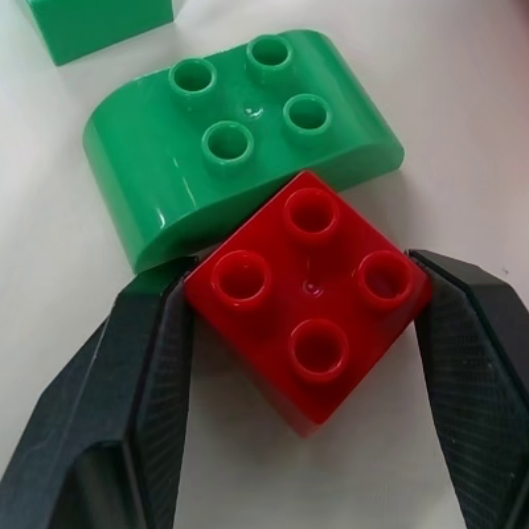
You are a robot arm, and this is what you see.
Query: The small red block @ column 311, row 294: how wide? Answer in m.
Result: That'd be about 0.031 meters.
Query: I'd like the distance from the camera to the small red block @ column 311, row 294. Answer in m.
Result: Roughly 0.085 meters.
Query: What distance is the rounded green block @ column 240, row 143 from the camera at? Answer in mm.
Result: 93 millimeters from the camera.
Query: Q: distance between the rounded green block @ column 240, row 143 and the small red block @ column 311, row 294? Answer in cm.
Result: 3.0 centimeters or so.
